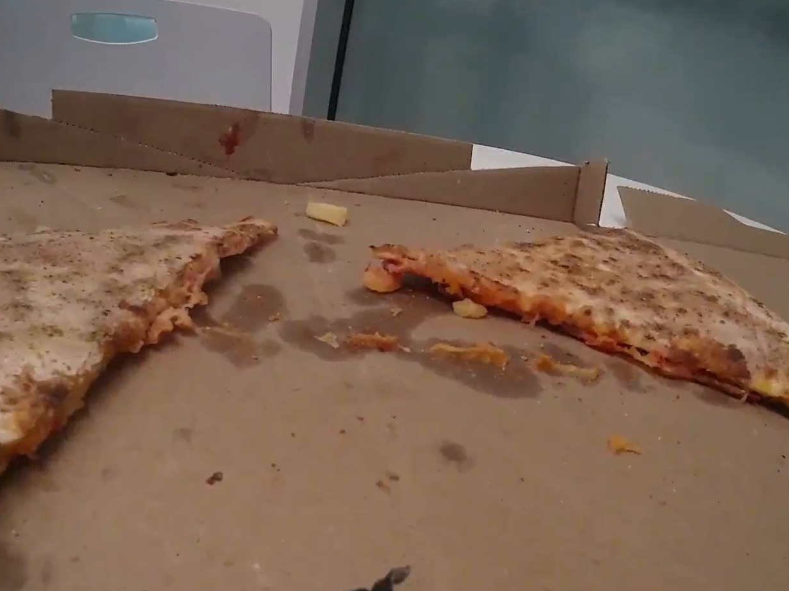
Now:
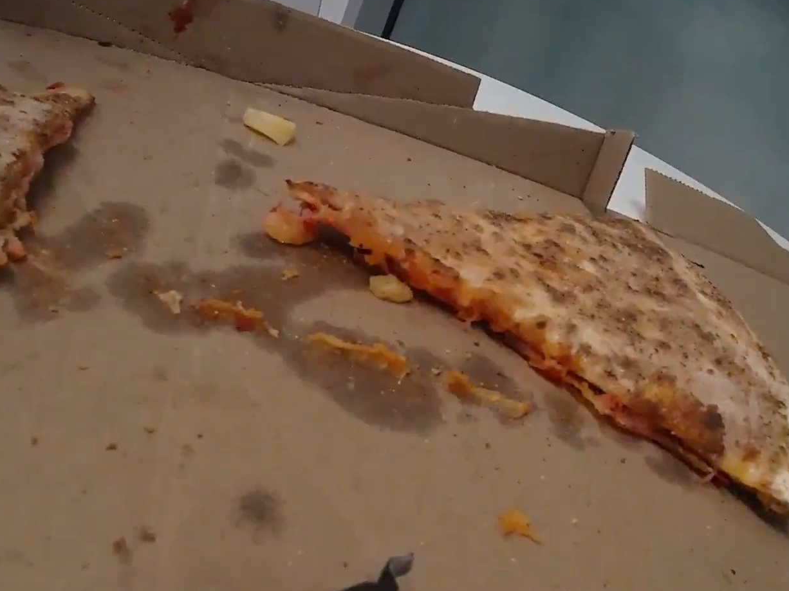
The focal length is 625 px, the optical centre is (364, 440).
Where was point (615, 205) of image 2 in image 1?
[603, 220]
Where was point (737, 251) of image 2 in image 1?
[705, 236]
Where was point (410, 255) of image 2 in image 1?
[478, 281]
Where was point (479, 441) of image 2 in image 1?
[573, 397]
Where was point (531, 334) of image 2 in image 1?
[582, 320]
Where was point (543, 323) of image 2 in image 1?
[589, 311]
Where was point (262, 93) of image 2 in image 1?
[306, 190]
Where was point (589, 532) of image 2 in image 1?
[673, 443]
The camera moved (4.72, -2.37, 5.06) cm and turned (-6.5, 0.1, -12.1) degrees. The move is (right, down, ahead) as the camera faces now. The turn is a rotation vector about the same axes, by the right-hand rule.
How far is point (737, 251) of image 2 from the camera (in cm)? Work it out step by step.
In image 1: (705, 236)
Lens distortion: too large to triangulate
Depth ≈ 38.8 cm
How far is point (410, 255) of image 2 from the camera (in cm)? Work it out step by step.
In image 1: (478, 281)
Lens distortion: small
With the camera's turn undone = (478, 281) rotated by (6.5, -0.1, 12.1) degrees = (520, 232)
Parallax in x = 520 - 410 = 110 px
Pixels from centre = 520 - 364 = 156 px
Depth = (focal length * move right - pixels from centre * move ahead) / parallax = (625 * 4.72 - 156 * 5.06) / 110 = (2950 - 789.36) / 110 = 2160.64 / 110 = 19.6 cm
